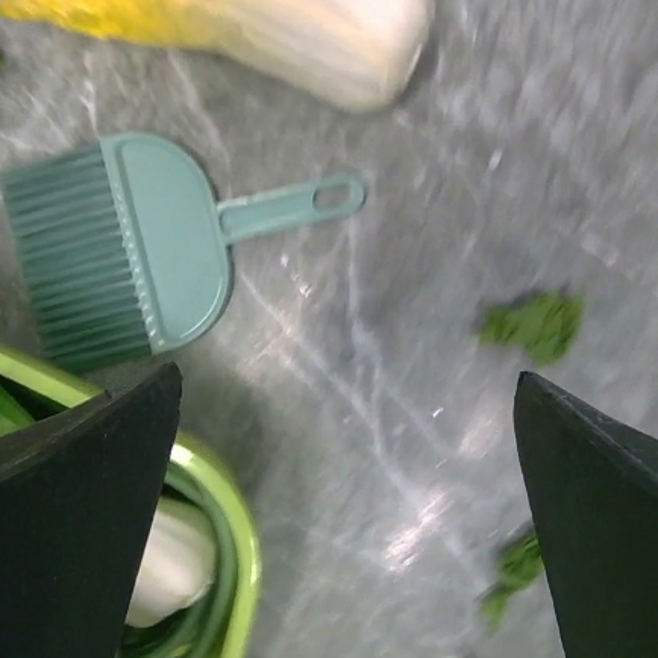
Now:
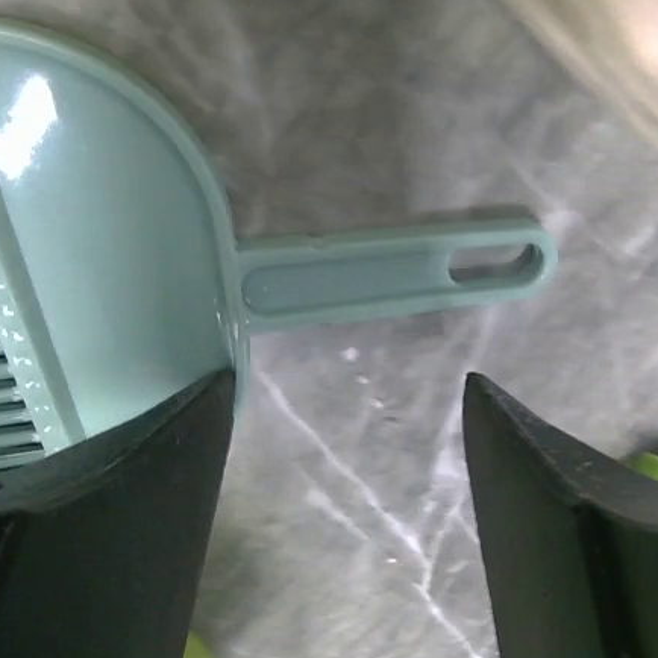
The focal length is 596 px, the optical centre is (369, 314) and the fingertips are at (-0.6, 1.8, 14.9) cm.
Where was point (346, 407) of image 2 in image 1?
[289, 295]
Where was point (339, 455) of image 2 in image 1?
[292, 329]
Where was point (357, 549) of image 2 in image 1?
[320, 407]
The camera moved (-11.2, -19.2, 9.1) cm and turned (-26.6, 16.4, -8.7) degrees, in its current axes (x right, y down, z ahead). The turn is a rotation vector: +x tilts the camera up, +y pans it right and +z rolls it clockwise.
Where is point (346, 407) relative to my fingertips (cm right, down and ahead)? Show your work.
Same point in image 1: (289, 295)
Lens distortion: small
With the camera's turn undone = (289, 295) rotated by (26.6, -16.4, 8.7) degrees = (103, -58)
Disparity in y = -58 - 407 = -465 px
Pixels from centre = -58 - 314 = -372 px
Depth = (focal length * move down - pixels from centre * move ahead) / disparity = (596 * (-19.2) - (-372) * 9.1) / (-465) = (-11443.2 - (-3385.2)) / (-465) = -8058 / (-465) = 17.3 cm
Right of the camera = (x - centre x) * depth / focal length = (346 - 369) * 17.3 / 596 = -0.7 cm
Down from the camera = (y - centre y) * depth / focal length = (407 - 314) * 17.3 / 596 = 2.7 cm
From the fingertips = (right, down, depth) - fingertips = (-0.7, 2.7, 17.3) - (-0.6, 1.8, 14.9) = (-0.1, 0.9, 2.4) cm
Between the fingers? no
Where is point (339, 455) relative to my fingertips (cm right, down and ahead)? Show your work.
Same point in image 1: (292, 329)
Lens distortion: small
With the camera's turn undone = (292, 329) rotated by (26.6, -16.4, 8.7) degrees = (106, -10)
Disparity in y = -10 - 455 = -465 px
Pixels from centre = -10 - 314 = -324 px
Depth = (focal length * move down - pixels from centre * move ahead) / disparity = (596 * (-19.2) - (-324) * 9.1) / (-465) = (-11443.2 - (-2948.4)) / (-465) = -8494.8 / (-465) = 18.3 cm
Right of the camera = (x - centre x) * depth / focal length = (339 - 369) * 18.3 / 596 = -0.9 cm
Down from the camera = (y - centre y) * depth / focal length = (455 - 314) * 18.3 / 596 = 4.3 cm
From the fingertips = (right, down, depth) - fingertips = (-0.9, 4.3, 18.3) - (-0.6, 1.8, 14.9) = (-0.3, 2.5, 3.4) cm
Between the fingers? no
